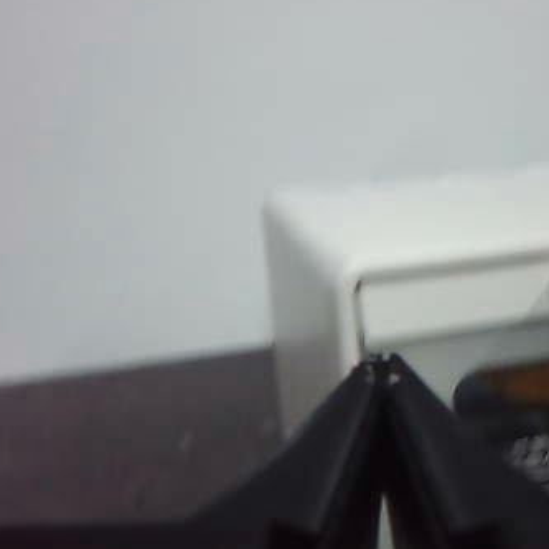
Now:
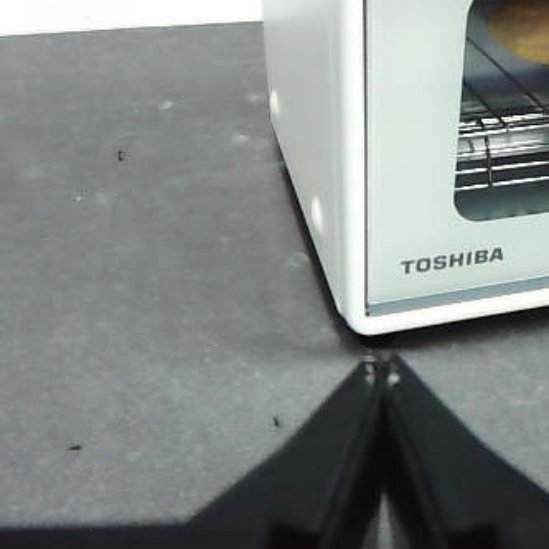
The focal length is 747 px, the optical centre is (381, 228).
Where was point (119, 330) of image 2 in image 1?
out of view
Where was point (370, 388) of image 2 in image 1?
on the gripper
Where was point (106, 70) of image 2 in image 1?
[129, 408]
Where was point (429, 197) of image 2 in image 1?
out of view
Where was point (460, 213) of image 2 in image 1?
out of view
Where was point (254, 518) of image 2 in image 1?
on the gripper
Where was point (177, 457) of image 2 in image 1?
out of view
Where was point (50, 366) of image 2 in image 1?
out of view
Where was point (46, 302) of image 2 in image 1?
out of view
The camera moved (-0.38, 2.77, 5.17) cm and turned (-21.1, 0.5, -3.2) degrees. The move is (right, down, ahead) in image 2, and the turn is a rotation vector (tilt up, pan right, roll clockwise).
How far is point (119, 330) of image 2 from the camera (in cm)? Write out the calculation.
Match in image 1: out of view, so can't triangulate
Estimated depth ≈ 32.2 cm
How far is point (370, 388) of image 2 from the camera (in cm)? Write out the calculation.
Match in image 1: it moves with the camera, so can't triangulate
Estimated depth ≈ 11.3 cm
